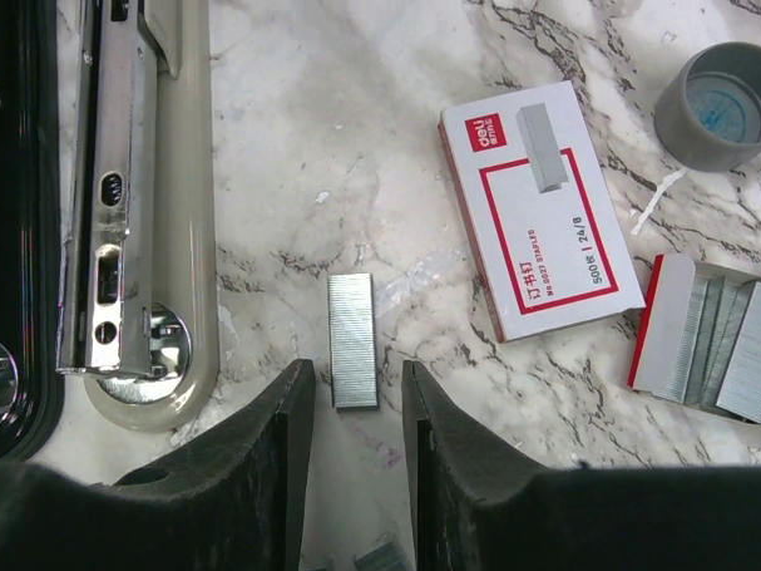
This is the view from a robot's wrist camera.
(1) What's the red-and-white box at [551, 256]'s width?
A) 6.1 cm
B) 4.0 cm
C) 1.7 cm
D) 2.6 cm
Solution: B
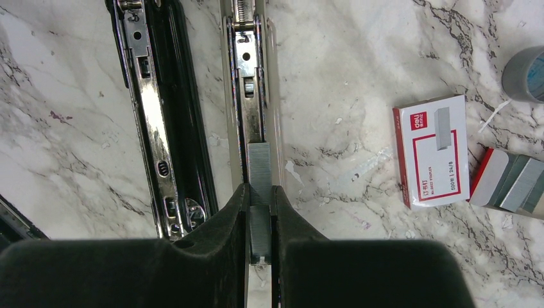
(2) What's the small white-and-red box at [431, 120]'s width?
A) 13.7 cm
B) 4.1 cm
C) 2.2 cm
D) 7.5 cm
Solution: B
